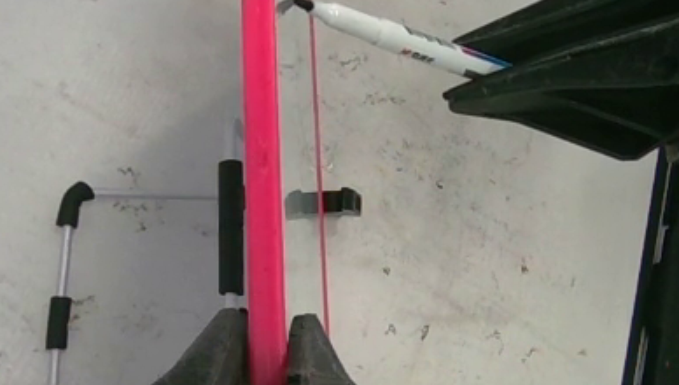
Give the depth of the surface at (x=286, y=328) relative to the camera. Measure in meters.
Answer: ~0.120 m
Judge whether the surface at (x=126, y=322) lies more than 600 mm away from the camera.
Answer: no
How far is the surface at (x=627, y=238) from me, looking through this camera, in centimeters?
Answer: ~57.6 cm
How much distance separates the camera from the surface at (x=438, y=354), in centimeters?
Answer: ~46.7 cm
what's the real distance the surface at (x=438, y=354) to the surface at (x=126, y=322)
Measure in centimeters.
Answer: ~19.2 cm
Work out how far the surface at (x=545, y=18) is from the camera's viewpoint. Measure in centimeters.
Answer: ~28.7 cm
